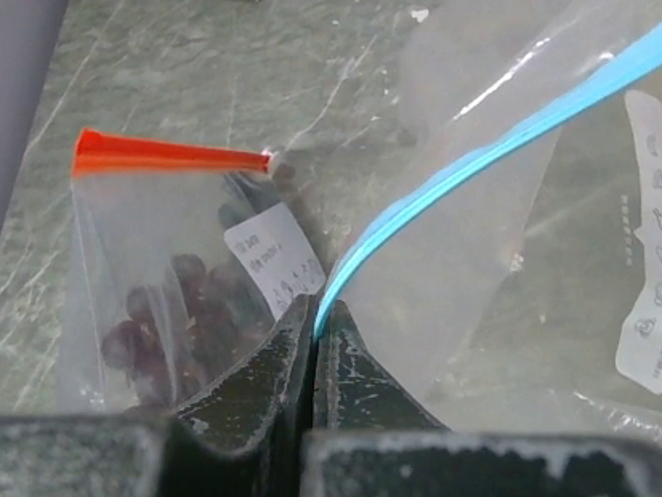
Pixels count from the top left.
Question: Looking at this photo, what's the depth of the spot at pixel (380, 170)?
Answer: Roughly 40.7 centimetres.

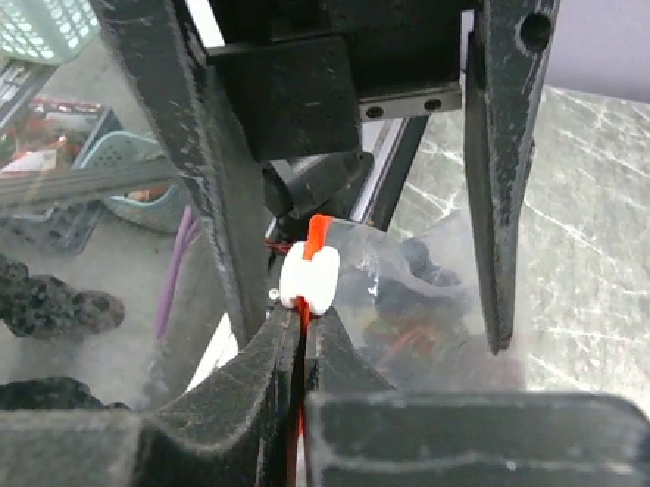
Question: Looking at this photo, what's the depth of the spot at pixel (621, 202)?
Answer: Roughly 56.5 centimetres.

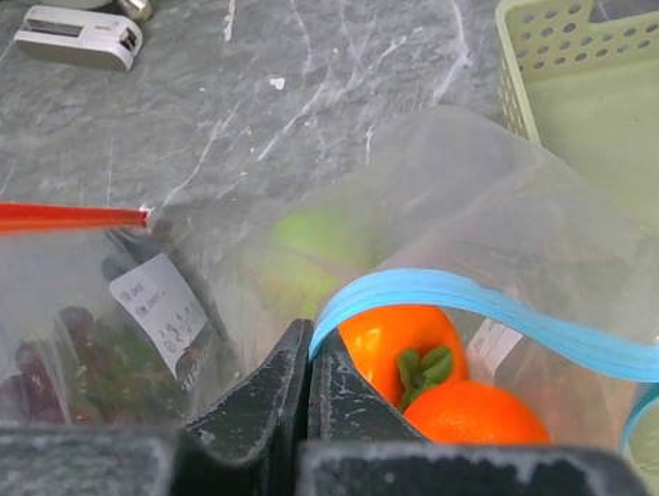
Question: Looking at this photo, what's the depth of the spot at pixel (256, 328)?
Answer: Roughly 38.5 centimetres.

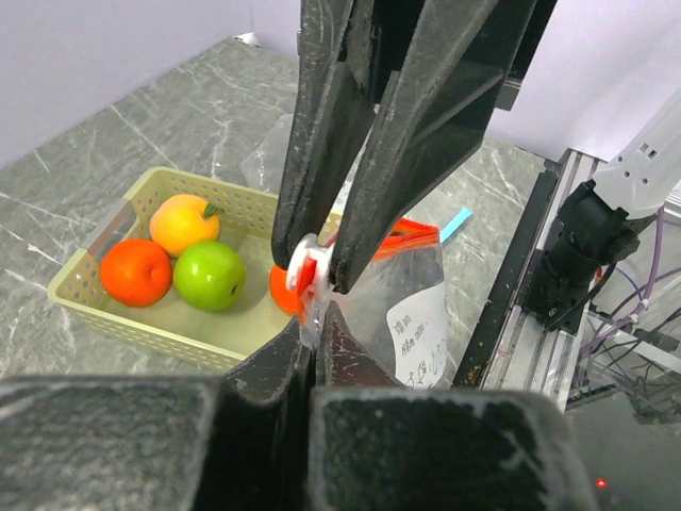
Question: Looking at this photo, what's the depth of the spot at pixel (80, 168)?
Answer: Roughly 62.7 centimetres.

